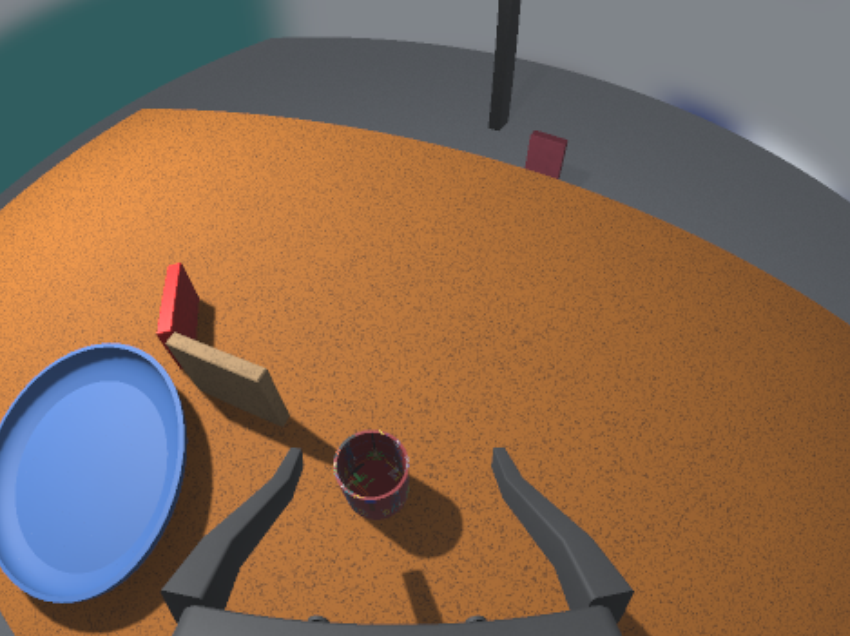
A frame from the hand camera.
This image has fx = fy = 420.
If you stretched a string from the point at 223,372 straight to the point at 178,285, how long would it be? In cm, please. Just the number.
10.0
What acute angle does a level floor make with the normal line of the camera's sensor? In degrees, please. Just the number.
49
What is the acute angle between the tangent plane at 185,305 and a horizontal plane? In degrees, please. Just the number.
90
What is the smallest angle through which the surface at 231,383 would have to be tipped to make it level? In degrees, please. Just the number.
90
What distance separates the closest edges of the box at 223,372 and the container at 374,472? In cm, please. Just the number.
5.1
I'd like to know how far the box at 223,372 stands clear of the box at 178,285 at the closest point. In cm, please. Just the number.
1.6
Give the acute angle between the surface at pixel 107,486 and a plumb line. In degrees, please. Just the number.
90
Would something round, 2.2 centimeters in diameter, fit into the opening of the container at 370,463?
Yes.
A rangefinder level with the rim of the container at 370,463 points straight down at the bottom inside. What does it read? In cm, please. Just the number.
3.6
